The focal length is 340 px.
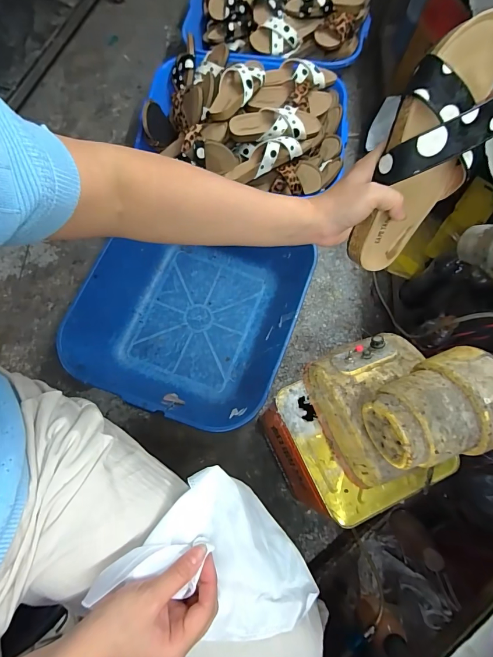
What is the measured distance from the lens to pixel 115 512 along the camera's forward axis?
33.8cm

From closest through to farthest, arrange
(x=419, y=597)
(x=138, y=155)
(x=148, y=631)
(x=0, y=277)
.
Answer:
(x=148, y=631), (x=138, y=155), (x=419, y=597), (x=0, y=277)

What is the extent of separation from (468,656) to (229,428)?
0.482 meters

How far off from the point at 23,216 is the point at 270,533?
0.394 m

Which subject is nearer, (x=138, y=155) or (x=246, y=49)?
(x=138, y=155)

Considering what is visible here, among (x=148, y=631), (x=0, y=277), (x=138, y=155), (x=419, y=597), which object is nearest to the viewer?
(x=148, y=631)

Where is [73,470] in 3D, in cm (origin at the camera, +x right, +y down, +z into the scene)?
(-19.0, 15.8, 35.2)

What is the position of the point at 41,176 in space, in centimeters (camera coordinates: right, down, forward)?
(-14.0, -10.2, 23.2)

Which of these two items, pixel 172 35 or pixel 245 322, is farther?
pixel 172 35

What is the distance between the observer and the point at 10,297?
100.0 centimetres

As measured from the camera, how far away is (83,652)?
24.9cm

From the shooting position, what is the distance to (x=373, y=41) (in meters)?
1.460

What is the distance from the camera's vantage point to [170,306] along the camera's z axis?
1008mm

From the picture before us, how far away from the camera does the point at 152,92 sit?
3.782ft

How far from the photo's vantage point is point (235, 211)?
0.363 meters

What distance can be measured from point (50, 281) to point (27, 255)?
0.419 feet

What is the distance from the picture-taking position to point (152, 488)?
14.69 inches

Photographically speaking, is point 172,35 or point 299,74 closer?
point 299,74

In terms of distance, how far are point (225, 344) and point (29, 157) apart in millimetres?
769

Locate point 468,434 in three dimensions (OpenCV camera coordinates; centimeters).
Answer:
(25.2, 12.4, 39.0)

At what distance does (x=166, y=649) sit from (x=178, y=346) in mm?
749

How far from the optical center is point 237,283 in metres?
1.050

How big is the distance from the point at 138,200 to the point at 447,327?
705mm
